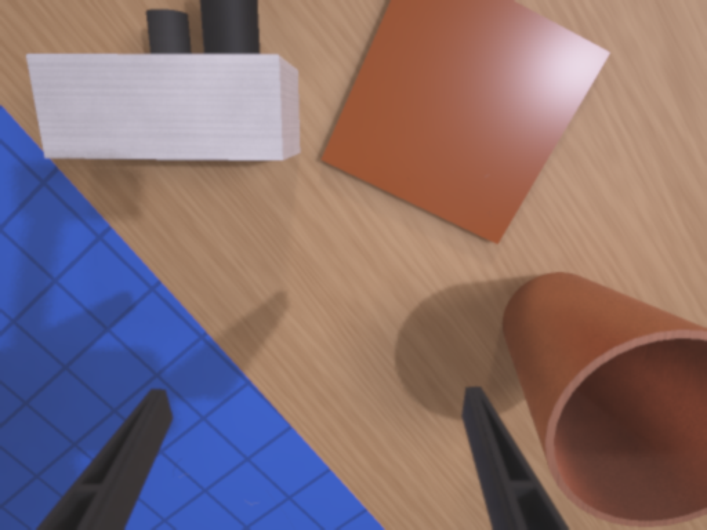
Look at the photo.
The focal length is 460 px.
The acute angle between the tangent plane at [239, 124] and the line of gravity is 90°.
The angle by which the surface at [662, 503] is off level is 83°.
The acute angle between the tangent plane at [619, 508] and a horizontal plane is 83°.
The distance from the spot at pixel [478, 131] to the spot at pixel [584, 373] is 4.9 in.
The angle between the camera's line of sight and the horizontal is 73°.
